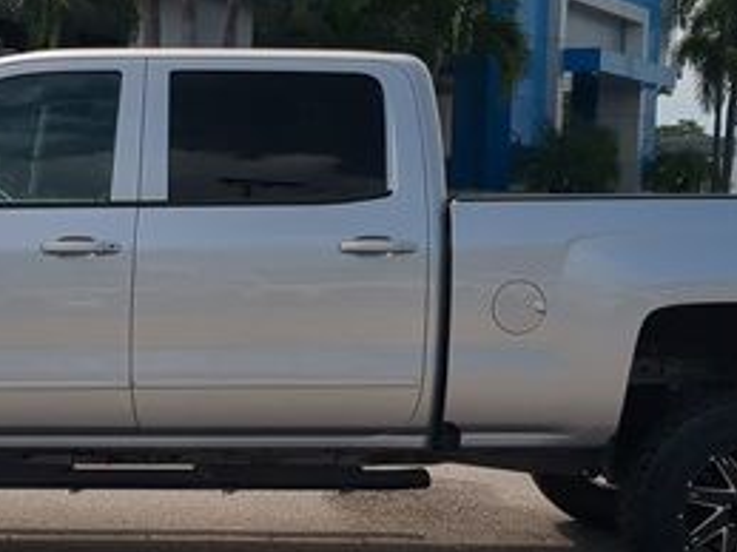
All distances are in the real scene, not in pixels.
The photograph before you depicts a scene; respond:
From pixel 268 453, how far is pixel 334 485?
0.92 feet

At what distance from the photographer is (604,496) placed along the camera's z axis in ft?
26.4

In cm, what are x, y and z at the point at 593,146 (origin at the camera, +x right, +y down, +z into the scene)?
(467, -268, 3497)

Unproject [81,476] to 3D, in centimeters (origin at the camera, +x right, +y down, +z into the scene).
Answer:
(-108, 75, 609)

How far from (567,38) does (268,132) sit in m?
34.5

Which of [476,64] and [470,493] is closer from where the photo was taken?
[470,493]

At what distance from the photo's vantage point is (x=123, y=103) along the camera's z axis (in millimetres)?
6265

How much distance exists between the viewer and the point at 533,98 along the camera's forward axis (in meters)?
37.8

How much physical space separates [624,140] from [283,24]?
74.3 feet

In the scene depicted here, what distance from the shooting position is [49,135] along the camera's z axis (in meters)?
6.24

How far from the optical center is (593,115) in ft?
146

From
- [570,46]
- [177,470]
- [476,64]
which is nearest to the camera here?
[177,470]

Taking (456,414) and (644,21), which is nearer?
(456,414)

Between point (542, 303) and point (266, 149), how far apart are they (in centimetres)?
120

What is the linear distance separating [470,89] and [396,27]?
26.6 feet

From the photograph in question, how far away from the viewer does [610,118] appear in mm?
46138

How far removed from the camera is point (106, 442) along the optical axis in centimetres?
619

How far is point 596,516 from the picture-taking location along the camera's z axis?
8.15 meters

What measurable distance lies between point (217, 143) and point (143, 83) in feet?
1.20

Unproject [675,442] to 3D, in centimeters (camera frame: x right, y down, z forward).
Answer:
(114, 62, 617)

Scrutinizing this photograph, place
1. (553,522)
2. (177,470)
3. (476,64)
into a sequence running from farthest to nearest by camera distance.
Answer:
1. (476,64)
2. (553,522)
3. (177,470)

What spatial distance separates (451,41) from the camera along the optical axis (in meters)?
28.0

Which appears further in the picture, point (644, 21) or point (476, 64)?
point (644, 21)
